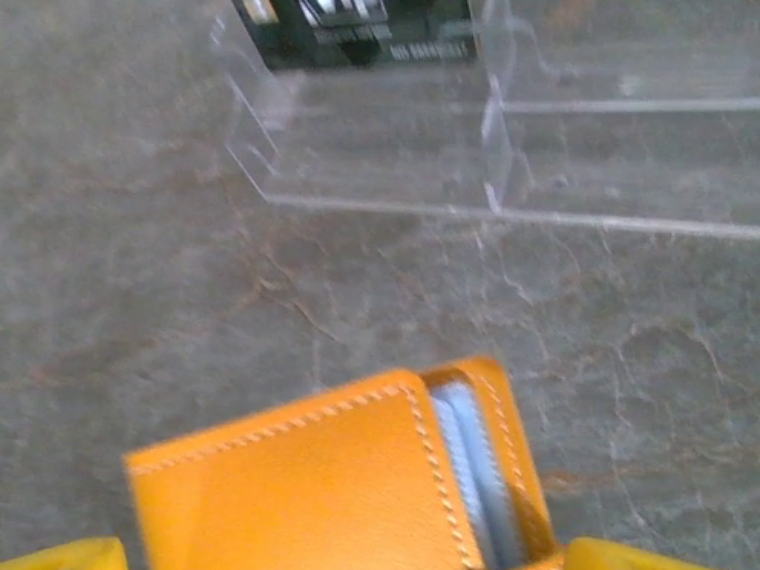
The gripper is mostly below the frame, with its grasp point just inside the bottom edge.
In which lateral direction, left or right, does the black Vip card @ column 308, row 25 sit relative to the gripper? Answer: With the gripper as reference, the black Vip card @ column 308, row 25 sits to the left.
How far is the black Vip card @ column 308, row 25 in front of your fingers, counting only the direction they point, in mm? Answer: Only counting the approach direction, the black Vip card @ column 308, row 25 is forward of the fingertip plane by 164 millimetres.
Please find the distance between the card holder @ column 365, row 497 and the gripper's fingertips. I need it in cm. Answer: The separation between the fingertips and the card holder @ column 365, row 497 measures 1.4 centimetres.
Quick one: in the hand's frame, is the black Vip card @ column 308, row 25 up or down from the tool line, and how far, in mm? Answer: The gripper's vertical error to the black Vip card @ column 308, row 25, expressed in its own frame, is 81 millimetres up.
